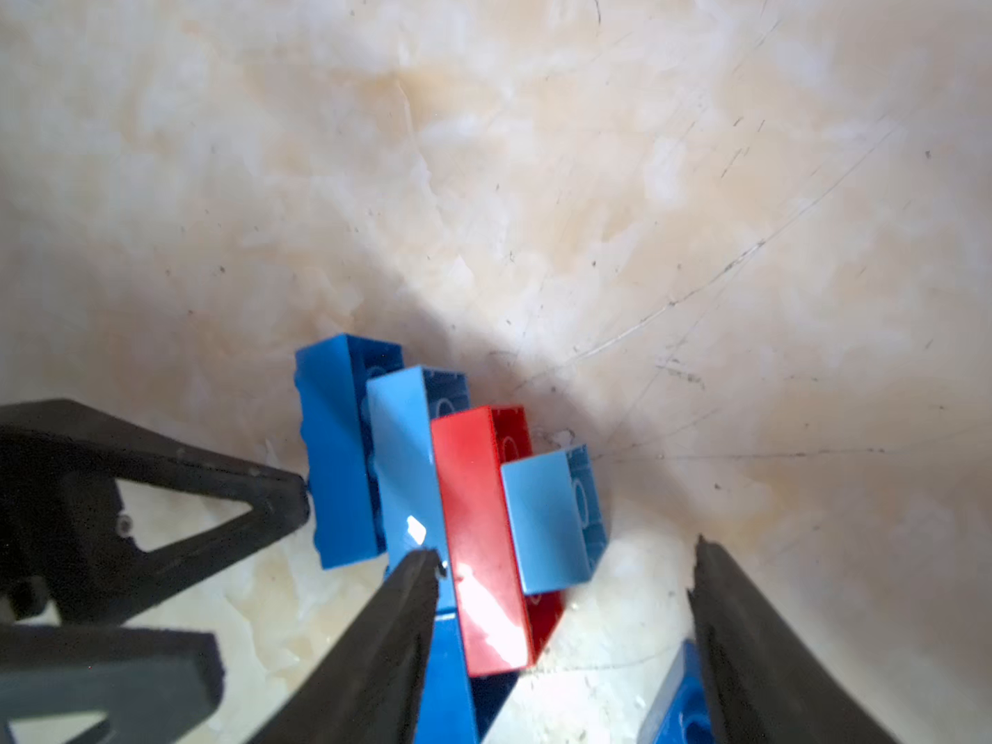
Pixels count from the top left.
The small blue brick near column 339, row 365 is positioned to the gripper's left.
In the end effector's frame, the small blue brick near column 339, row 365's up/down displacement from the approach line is 0.010 m up.
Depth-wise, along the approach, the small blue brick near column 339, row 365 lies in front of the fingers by 0.063 m.
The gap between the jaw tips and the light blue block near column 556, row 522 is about 0.030 m.
